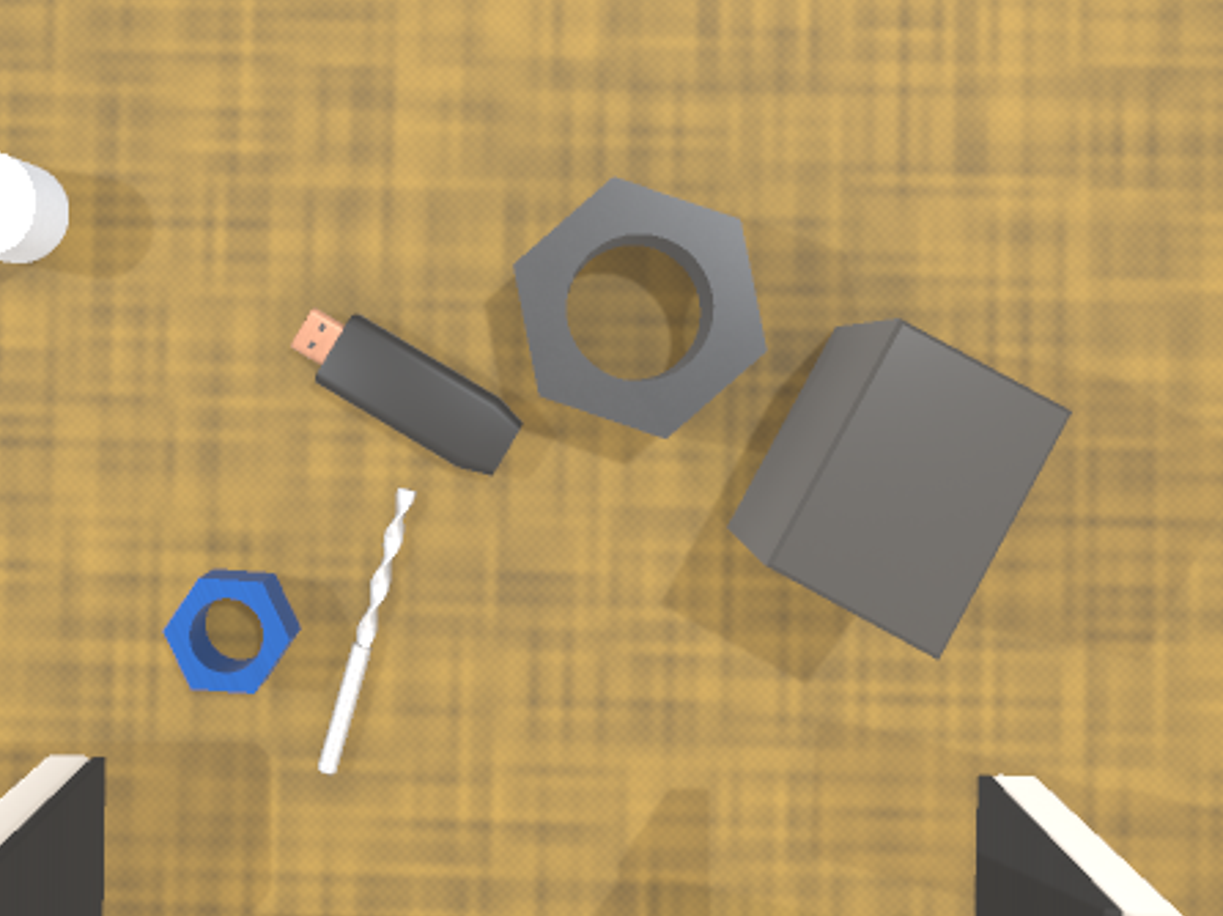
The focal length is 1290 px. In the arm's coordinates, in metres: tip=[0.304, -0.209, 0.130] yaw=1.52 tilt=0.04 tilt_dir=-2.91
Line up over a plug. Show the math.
Plug: at (409, 390)
Going straight down, the gripper lands at: (547, 664)
Error right in the picture ≈ -0.026 m
Error up in the picture ≈ 0.049 m
Picture right, in the arm's axes = (cos(yaw), sin(yaw)) = (cos(1.52), sin(1.52)) = (0.051, 0.999)
Picture up, in the arm's axes = (-sin(yaw), cos(yaw)) = (-0.999, 0.051)
Move = error right × picture right + error up × picture up = -0.026 × (0.051, 0.999) + 0.049 × (-0.999, 0.051) = (-0.050, -0.023) m
Goal = tip + move = (0.304, -0.209) + (-0.050, -0.023) = (0.254, -0.232) m
Length of the move = √((-0.050)² + (-0.023)²) = 0.055 m
Lined up to begin with (within 0.02 m)? 0.055 ≥ 0.02, so no
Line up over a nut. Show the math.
Nut: at (207, 656)
Going straight down, the gripper lands at: (547, 664)
Error right in the picture ≈ -0.060 m
Error up in the picture ≈ 0.001 m
Picture right, in the arm's axes = (cos(yaw), sin(yaw)) = (cos(1.52), sin(1.52)) = (0.051, 0.999)
Picture up, in the arm's axes = (-sin(yaw), cos(yaw)) = (-0.999, 0.051)
Move = error right × picture right + error up × picture up = -0.060 × (0.051, 0.999) + 0.001 × (-0.999, 0.051) = (-0.004, -0.060) m
Goal = tip + move = (0.304, -0.209) + (-0.004, -0.060) = (0.300, -0.269) m
Length of the move = √((-0.004)² + (-0.060)²) = 0.060 m
Lined up to begin with (within 0.02 m)? 0.060 ≥ 0.02, so no
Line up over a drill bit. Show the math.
Drill bit: at (363, 643)
Going straight down, the gripper lands at: (547, 664)
Error right in the picture ≈ -0.033 m
Error up in the picture ≈ 0.003 m
Picture right, in the arm's axes = (cos(yaw), sin(yaw)) = (cos(1.52), sin(1.52)) = (0.051, 0.999)
Picture up, in the arm's axes = (-sin(yaw), cos(yaw)) = (-0.999, 0.051)
Move = error right × picture right + error up × picture up = -0.033 × (0.051, 0.999) + 0.003 × (-0.999, 0.051) = (-0.005, -0.033) m
Goal = tip + move = (0.304, -0.209) + (-0.005, -0.033) = (0.299, -0.242) m
Length of the move = √((-0.005)² + (-0.033)²) = 0.033 m
Lined up to begin with (within 0.02 m)? 0.033 ≥ 0.02, so no
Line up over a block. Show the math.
Block: at (898, 478)
Going straight down, the gripper lands at: (547, 664)
Error right in the picture ≈ 0.050 m
Error up in the picture ≈ 0.039 m
Picture right, in the arm's axes = (cos(yaw), sin(yaw)) = (cos(1.52), sin(1.52)) = (0.051, 0.999)
Picture up, in the arm's axes = (-sin(yaw), cos(yaw)) = (-0.999, 0.051)
Move = error right × picture right + error up × picture up = 0.050 × (0.051, 0.999) + 0.039 × (-0.999, 0.051) = (-0.036, 0.052) m
Goal = tip + move = (0.304, -0.209) + (-0.036, 0.052) = (0.268, -0.157) m
Length of the move = √((-0.036)² + 0.052²) = 0.063 m
Lined up to begin with (within 0.02 m)? 0.063 ≥ 0.02, so no
